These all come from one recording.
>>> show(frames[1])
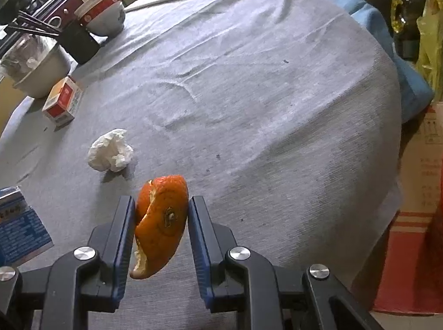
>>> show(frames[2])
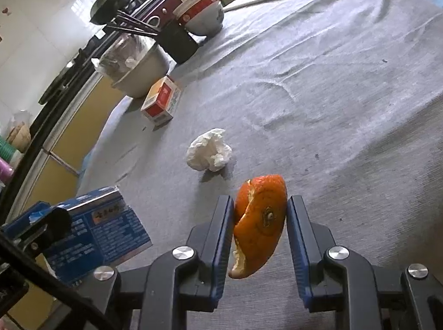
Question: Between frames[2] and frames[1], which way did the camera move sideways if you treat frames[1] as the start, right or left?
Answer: left

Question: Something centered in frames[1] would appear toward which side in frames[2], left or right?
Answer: right

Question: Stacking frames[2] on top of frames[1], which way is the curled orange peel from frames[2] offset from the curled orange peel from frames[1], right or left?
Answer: right

